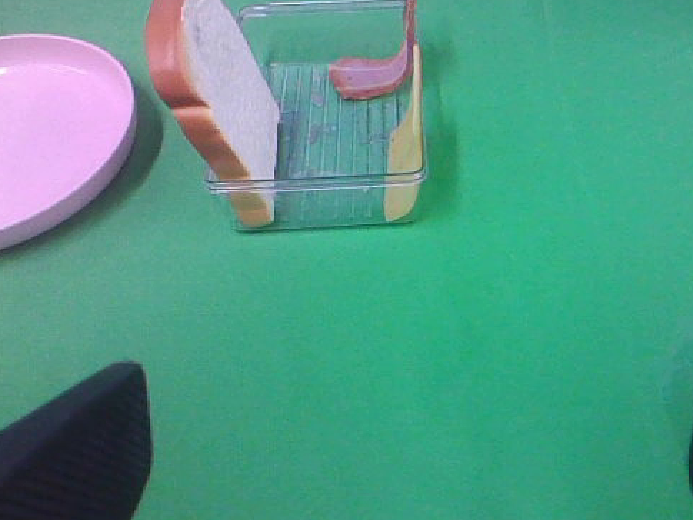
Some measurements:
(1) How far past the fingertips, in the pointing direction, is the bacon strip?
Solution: approximately 448 mm
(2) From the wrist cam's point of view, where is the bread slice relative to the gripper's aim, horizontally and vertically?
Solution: 114 mm left, 14 mm up
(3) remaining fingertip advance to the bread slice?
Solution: approximately 298 mm
